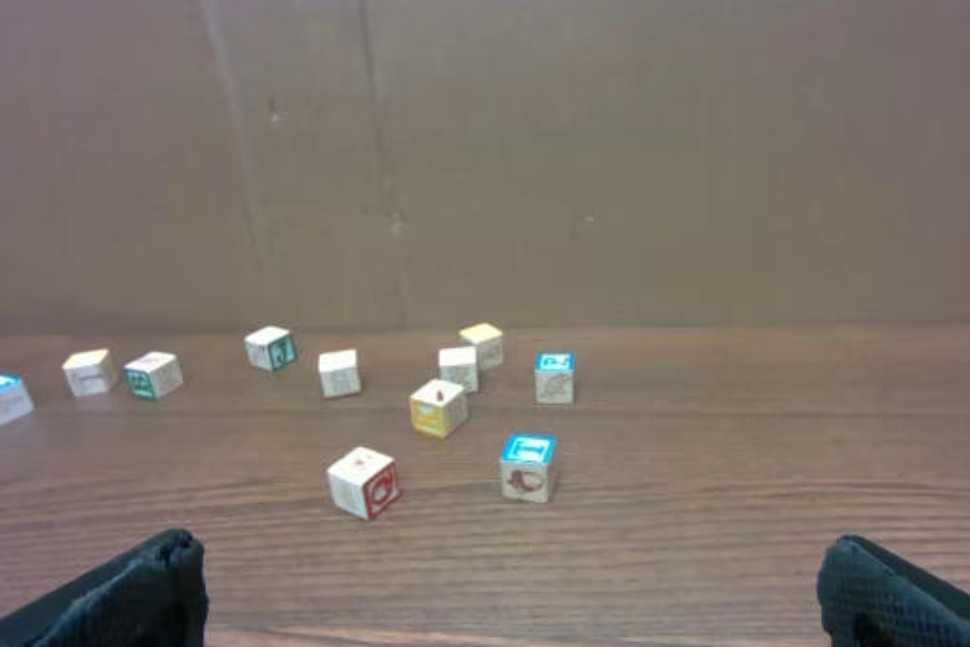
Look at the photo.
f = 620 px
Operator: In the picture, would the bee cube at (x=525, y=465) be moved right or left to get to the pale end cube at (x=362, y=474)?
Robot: left
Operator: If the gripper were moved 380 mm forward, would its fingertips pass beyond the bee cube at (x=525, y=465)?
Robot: Yes
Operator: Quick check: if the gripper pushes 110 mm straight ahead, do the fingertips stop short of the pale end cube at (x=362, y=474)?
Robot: Yes
